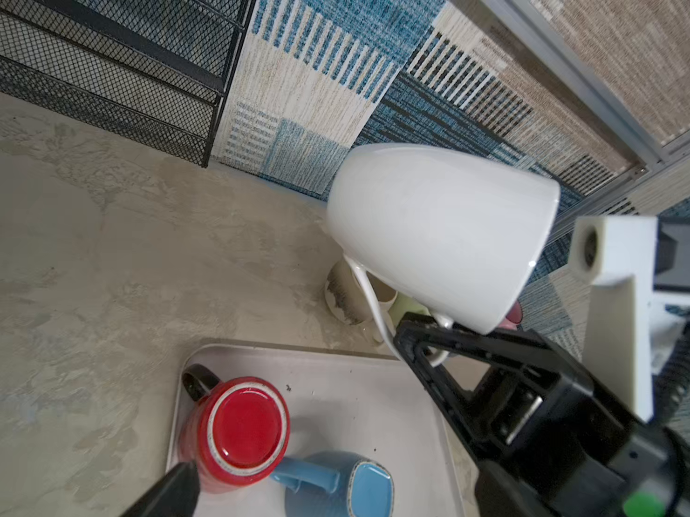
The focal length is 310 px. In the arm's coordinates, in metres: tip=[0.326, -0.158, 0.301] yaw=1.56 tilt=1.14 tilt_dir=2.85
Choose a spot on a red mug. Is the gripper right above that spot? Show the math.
Red mug: at (235, 431)
Going straight down, the gripper lands at: (185, 480)
Offset right in the image: about 0.017 m
Offset up in the image: about 0.030 m
Image right, in the arm's axes = (cos(yaw), sin(yaw)) = (cos(1.56), sin(1.56)) = (0.011, 1.000)
Image up, in the arm's axes = (-sin(yaw), cos(yaw)) = (-1.000, 0.011)
Move = offset right * image right + offset up * image up = 0.017 * (0.011, 1.000) + 0.030 * (-1.000, 0.011) = (-0.030, 0.017) m
Goal = tip + move = (0.326, -0.158) + (-0.030, 0.017) = (0.296, -0.141) m
Length of the move = sqrt((-0.030)^2 + 0.017^2) = 0.034 m
Lined up (within 0.02 m)? 0.034 >= 0.02, so no
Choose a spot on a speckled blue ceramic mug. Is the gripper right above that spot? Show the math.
Speckled blue ceramic mug: at (338, 499)
Going straight down, the gripper lands at: (185, 480)
Offset right in the image: about 0.115 m
Offset up in the image: about -0.014 m
Image right, in the arm's axes = (cos(yaw), sin(yaw)) = (cos(1.56), sin(1.56)) = (0.011, 1.000)
Image up, in the arm's axes = (-sin(yaw), cos(yaw)) = (-1.000, 0.011)
Move = offset right * image right + offset up * image up = 0.115 * (0.011, 1.000) + (-0.014) * (-1.000, 0.011) = (0.015, 0.115) m
Goal = tip + move = (0.326, -0.158) + (0.015, 0.115) = (0.341, -0.043) m
Length of the move = sqrt(0.015^2 + 0.115^2) = 0.116 m
Lined up (within 0.02 m)? 0.116 >= 0.02, so no
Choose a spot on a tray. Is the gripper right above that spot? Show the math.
Tray: at (360, 406)
Going straight down, the gripper lands at: (185, 480)
Offset right in the image: about 0.195 m
Offset up in the image: about 0.082 m
Image right, in the arm's axes = (cos(yaw), sin(yaw)) = (cos(1.56), sin(1.56)) = (0.011, 1.000)
Image up, in the arm's axes = (-sin(yaw), cos(yaw)) = (-1.000, 0.011)
Move = offset right * image right + offset up * image up = 0.195 * (0.011, 1.000) + 0.082 * (-1.000, 0.011) = (-0.080, 0.196) m
Goal = tip + move = (0.326, -0.158) + (-0.080, 0.196) = (0.246, 0.038) m
Length of the move = sqrt((-0.080)^2 + 0.196^2) = 0.212 m
Lined up (within 0.02 m)? 0.212 >= 0.02, so no
